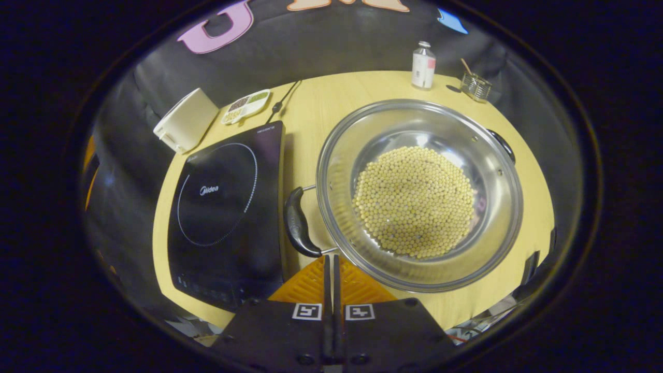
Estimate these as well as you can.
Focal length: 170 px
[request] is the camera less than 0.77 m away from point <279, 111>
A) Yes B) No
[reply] A)
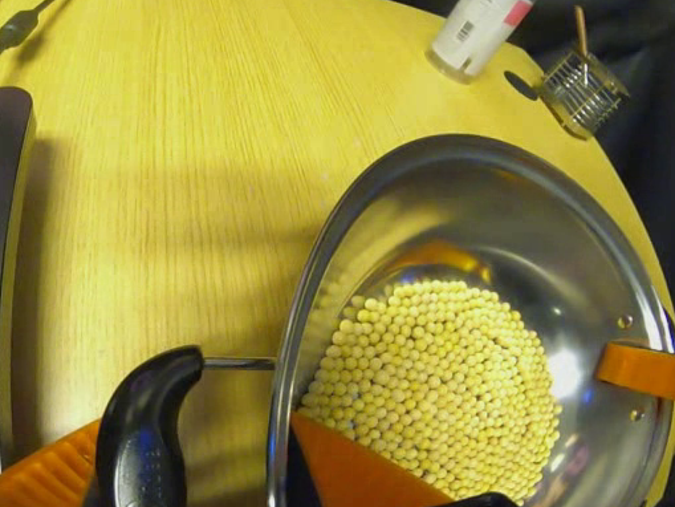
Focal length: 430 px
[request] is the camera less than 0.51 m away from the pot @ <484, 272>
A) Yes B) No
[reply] A)
